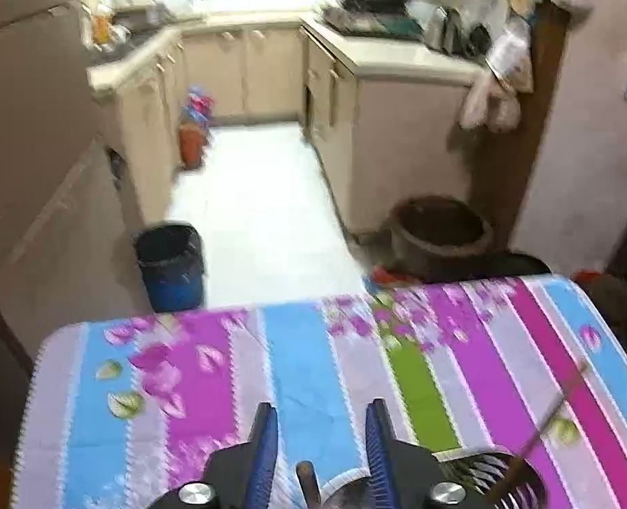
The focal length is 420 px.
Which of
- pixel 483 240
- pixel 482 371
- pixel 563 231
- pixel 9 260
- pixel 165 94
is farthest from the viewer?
pixel 165 94

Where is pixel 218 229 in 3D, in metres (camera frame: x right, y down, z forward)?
(-0.440, -0.121, 1.934)

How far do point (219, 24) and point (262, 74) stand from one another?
0.47 meters

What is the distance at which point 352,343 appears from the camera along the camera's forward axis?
47.9 centimetres

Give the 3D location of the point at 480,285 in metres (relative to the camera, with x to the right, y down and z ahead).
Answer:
(0.236, 0.040, 0.561)

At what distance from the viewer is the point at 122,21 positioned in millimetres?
2126

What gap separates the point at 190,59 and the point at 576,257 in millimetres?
2533

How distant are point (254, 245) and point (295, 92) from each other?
4.759 ft

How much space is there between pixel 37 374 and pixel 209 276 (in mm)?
1264

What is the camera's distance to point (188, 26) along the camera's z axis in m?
2.43

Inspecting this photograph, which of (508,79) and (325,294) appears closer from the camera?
(508,79)

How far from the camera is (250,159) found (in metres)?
2.52

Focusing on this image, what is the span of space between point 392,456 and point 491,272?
1499 millimetres

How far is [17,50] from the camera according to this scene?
0.53 m

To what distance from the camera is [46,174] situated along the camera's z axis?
683mm

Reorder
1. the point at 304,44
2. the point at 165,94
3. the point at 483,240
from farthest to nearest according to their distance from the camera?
the point at 304,44, the point at 165,94, the point at 483,240

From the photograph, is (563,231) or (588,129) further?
(563,231)

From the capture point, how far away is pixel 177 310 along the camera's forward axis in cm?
144.7

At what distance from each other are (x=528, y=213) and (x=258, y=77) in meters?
2.01

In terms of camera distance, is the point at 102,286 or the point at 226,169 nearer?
the point at 102,286

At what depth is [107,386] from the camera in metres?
0.42

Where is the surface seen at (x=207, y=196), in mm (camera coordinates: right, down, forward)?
(-558, -317, 2182)

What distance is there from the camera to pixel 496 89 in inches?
47.84
